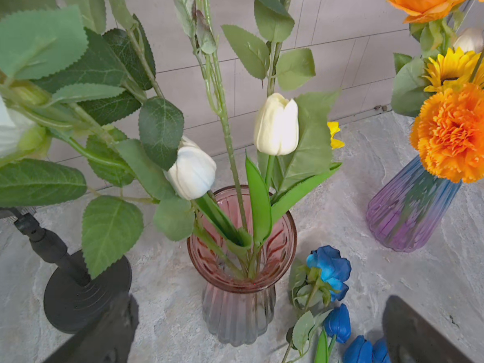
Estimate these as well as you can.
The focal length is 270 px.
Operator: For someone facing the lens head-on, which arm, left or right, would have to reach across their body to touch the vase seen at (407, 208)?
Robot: right
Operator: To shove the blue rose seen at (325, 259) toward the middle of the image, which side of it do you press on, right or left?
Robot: right
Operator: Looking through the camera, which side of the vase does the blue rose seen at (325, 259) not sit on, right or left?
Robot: right
